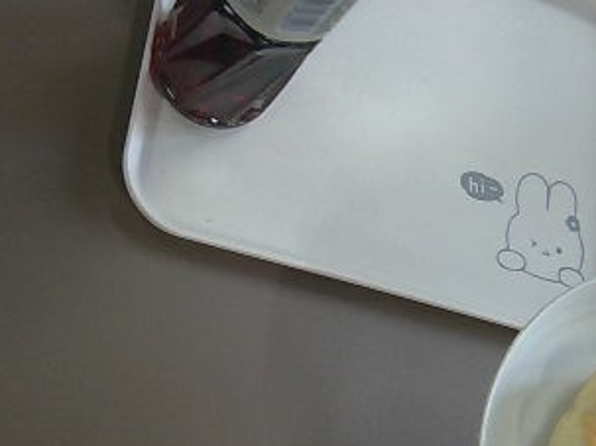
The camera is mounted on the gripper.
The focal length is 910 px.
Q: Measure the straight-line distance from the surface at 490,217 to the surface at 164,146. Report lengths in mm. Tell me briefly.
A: Best guess: 191 mm.
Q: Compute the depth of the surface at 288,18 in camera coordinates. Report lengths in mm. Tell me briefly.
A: The surface at 288,18 sits about 365 mm away.
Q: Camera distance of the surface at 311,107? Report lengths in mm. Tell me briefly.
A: Estimated at 499 mm.
